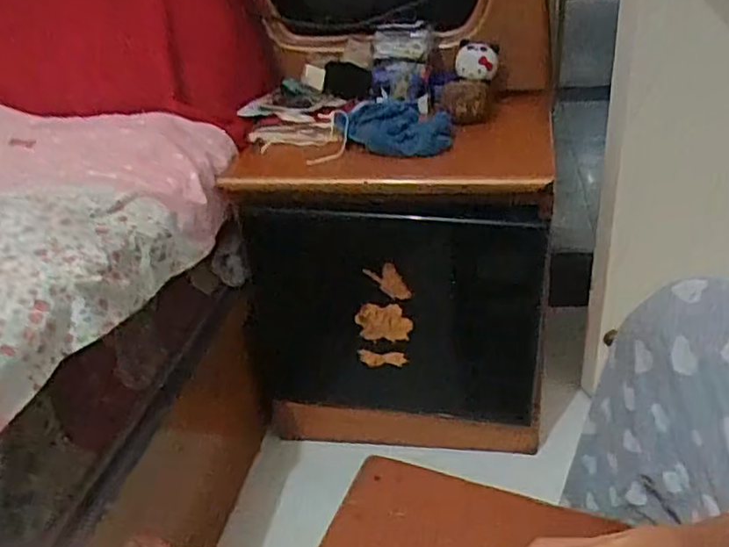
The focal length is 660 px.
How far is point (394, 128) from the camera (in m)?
0.890
